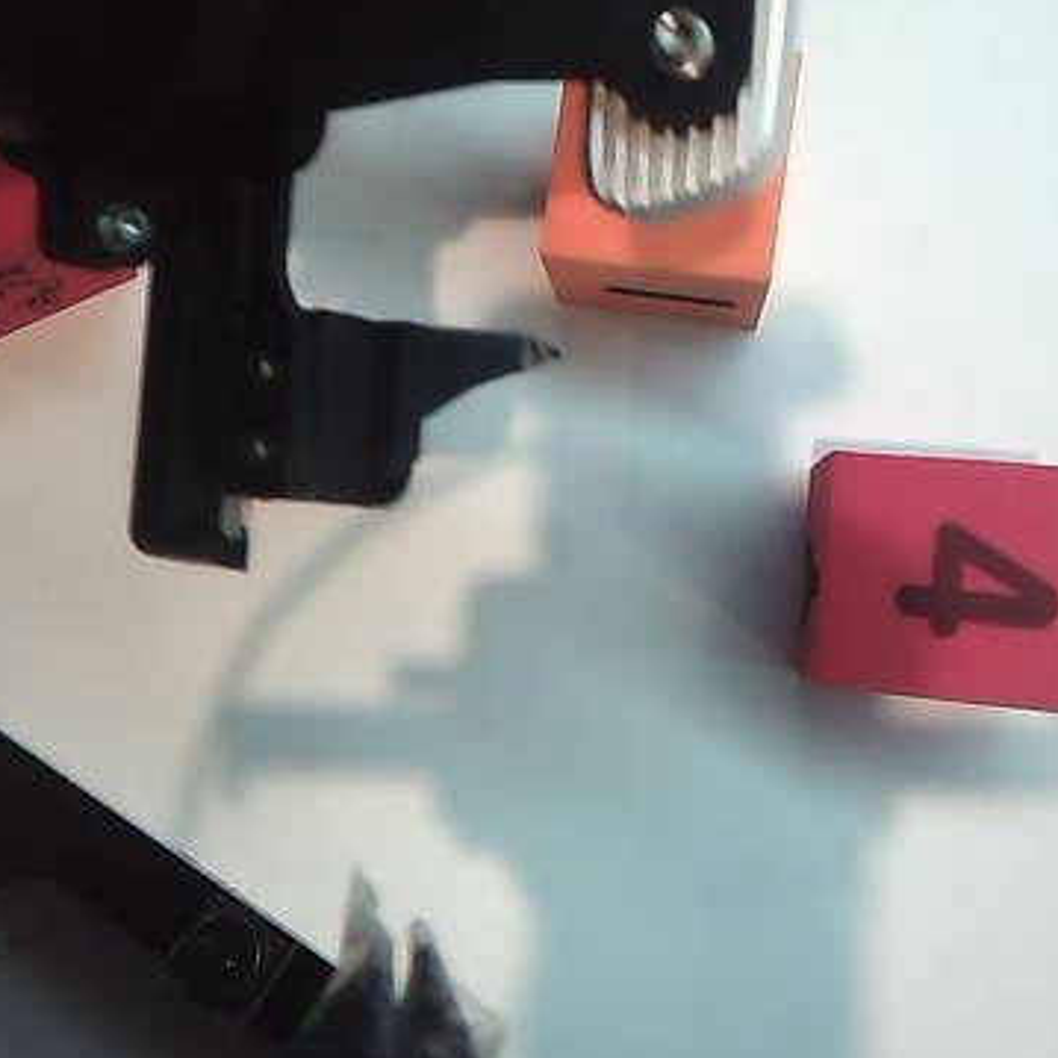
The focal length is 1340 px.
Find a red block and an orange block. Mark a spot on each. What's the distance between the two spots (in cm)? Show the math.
Red block: at (947, 561), depth ~ 27.3 cm
Orange block: at (702, 266), depth ~ 28.4 cm
Gap across the image ~ 7.8 cm
Depth gap = 28.4 - 27.3 = 1.1 cm
Distance = sqrt(gap across the image**2 + depth gap**2) = sqrt(7.8**2 + 1.1**2) = 7.9 cm
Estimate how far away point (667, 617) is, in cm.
32.7
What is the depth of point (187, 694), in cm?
33.8
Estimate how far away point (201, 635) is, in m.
0.339
